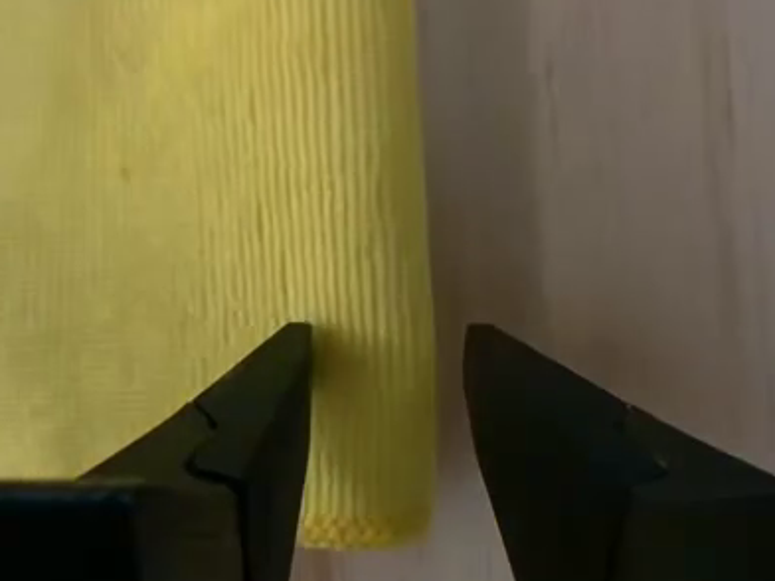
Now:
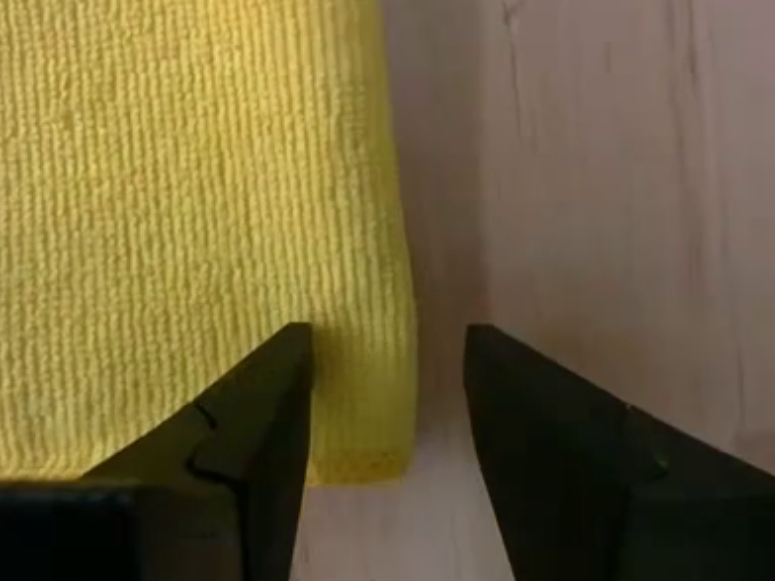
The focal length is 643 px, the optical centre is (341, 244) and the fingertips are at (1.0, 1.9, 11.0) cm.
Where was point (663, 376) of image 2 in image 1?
[697, 397]
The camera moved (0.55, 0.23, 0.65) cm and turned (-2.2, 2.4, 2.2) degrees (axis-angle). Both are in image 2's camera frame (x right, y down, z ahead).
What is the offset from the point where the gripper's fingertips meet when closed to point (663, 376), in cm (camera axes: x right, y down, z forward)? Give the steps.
In image 1: (697, 397)
Lens distortion: too large to triangulate
Depth by eye ~ 11.5 cm
Right of the camera = (x - centre x) * depth / focal length = (663 - 341) * 11.5 / 643 = 5.8 cm
Down from the camera = (y - centre y) * depth / focal length = (376 - 244) * 11.5 / 643 = 2.4 cm
Offset = (right, down, depth) - fingertips = (5.8, 2.4, 11.5) - (1.0, 1.9, 11.0) = (4.8, 0.5, 0.5) cm
Is that point where the fingertips would close? maybe
